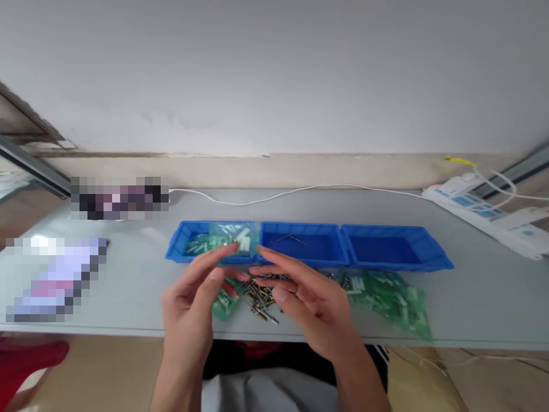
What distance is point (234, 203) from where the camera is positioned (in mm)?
451

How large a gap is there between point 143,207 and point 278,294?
1.258 feet

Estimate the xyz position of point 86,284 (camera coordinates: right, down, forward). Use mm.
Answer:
(-372, 204, 321)

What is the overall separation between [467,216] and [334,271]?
1.133 ft

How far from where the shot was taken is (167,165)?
1.369 feet

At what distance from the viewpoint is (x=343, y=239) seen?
323 mm

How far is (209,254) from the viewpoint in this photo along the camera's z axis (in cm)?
21.0

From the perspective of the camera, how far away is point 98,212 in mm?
341

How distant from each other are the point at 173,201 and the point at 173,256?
193mm

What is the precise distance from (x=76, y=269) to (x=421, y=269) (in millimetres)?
619

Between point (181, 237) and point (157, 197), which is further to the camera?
point (157, 197)

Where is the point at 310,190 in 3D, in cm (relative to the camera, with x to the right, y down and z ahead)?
(9.7, -5.5, 50.2)

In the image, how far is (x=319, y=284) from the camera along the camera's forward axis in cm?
19.5

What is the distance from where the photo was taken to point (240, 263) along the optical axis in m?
0.305

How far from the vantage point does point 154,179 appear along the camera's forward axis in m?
0.397

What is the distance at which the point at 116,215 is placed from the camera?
1.180 feet

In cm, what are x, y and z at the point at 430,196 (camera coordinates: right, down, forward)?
(38.4, -3.1, 48.3)

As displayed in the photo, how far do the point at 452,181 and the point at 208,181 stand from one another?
1.944ft

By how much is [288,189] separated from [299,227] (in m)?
0.203
